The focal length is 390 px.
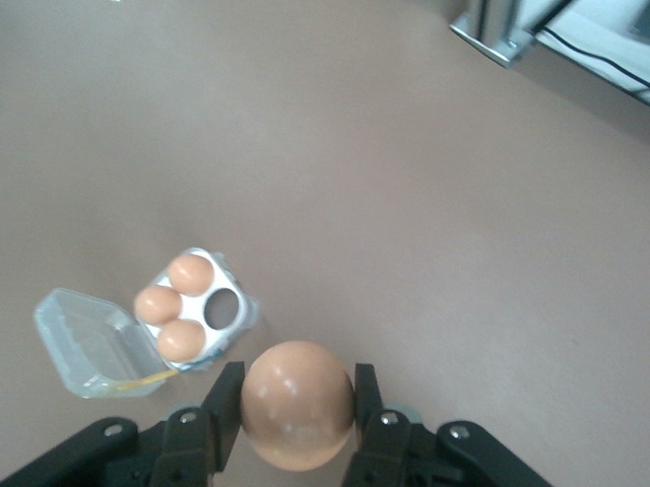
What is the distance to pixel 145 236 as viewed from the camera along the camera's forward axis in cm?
47.0

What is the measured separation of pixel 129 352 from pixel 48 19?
620mm

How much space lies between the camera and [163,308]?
14.71 inches

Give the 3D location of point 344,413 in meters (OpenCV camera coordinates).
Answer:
(0.007, 0.066, 0.153)

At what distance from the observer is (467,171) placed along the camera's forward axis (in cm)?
39.8

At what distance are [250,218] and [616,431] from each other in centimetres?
38.6

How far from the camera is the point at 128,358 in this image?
342 millimetres

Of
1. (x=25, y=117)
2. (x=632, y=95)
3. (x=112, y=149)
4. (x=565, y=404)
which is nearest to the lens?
(x=565, y=404)

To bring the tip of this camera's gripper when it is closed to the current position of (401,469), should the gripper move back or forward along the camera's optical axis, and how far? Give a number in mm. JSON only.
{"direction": "back", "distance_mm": 72}

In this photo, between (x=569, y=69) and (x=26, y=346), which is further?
(x=26, y=346)

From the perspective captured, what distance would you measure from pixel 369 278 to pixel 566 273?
178mm

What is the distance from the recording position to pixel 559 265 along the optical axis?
13.89 inches

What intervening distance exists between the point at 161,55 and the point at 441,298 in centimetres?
50.5

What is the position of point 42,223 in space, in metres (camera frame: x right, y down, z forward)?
(-0.378, -0.029, 0.516)

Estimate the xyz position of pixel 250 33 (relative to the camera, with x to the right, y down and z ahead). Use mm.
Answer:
(-104, -285, 525)

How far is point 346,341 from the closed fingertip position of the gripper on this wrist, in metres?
0.218

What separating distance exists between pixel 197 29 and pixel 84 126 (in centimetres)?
21.0

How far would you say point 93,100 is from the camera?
56.0 cm

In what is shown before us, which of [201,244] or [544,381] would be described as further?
[201,244]

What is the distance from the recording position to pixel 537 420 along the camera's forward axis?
32.2cm

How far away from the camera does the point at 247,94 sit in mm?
496

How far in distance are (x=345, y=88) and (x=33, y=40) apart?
55.2 cm

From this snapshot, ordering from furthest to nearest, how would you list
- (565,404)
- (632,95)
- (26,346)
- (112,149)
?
(112,149), (26,346), (632,95), (565,404)

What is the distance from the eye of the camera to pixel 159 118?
52.0 centimetres

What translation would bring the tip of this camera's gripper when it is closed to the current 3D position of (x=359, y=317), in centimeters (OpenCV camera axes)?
(4.1, 1.0, 21.8)

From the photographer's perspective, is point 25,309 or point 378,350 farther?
point 25,309

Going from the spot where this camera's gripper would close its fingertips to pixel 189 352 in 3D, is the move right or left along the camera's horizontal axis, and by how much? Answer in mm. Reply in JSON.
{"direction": "left", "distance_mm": 116}
